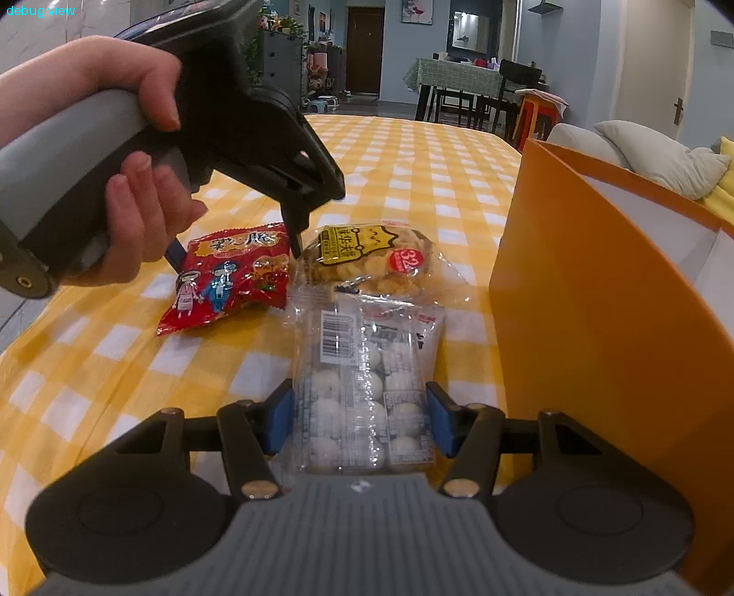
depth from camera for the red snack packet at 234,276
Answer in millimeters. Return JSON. {"estimate_mm": 194}
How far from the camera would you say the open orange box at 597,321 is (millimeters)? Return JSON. {"estimate_mm": 91}
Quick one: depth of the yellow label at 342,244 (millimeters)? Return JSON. {"estimate_mm": 213}
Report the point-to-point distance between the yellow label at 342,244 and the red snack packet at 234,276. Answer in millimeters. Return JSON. {"estimate_mm": 69}
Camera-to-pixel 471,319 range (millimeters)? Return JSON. {"estimate_mm": 214}
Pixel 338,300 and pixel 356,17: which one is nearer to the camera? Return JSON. {"estimate": "pixel 338,300"}
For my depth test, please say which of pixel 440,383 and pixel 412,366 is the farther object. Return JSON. {"estimate": "pixel 440,383"}
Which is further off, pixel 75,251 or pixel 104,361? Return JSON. {"estimate": "pixel 104,361"}
